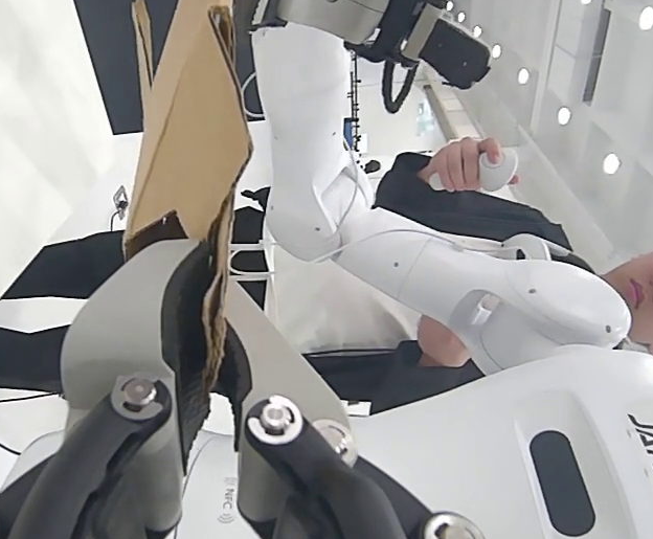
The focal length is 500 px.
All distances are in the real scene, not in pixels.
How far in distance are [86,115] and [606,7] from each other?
7180 mm

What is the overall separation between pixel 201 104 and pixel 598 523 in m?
0.315

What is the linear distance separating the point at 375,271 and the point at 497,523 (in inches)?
12.84

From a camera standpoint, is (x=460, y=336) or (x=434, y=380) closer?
(x=460, y=336)

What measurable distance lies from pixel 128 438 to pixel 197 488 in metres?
0.343

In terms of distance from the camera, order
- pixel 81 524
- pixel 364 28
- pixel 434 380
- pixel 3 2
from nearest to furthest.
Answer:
1. pixel 81 524
2. pixel 364 28
3. pixel 3 2
4. pixel 434 380

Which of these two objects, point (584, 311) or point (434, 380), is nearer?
point (584, 311)

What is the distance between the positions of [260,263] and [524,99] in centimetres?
742.4

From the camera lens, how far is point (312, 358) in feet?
2.856

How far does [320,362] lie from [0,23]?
667 millimetres

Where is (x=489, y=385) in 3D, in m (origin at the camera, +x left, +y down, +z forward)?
(-0.123, 0.090, 0.417)

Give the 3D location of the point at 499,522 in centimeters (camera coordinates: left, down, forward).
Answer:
(-10.4, 15.4, 32.3)

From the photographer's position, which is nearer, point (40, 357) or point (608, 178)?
point (40, 357)

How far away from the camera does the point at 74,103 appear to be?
59.3 centimetres

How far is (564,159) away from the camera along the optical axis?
7.020 metres

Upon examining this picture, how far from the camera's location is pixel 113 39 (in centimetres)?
110.5

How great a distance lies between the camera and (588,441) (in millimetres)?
339

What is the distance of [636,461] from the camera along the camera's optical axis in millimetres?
316

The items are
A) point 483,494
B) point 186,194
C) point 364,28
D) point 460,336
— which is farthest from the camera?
point 460,336

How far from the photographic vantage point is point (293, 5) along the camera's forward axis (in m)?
0.277

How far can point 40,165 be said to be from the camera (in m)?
0.512

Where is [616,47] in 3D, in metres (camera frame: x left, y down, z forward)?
(-3.236, -2.500, 6.385)

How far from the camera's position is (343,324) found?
88.5cm
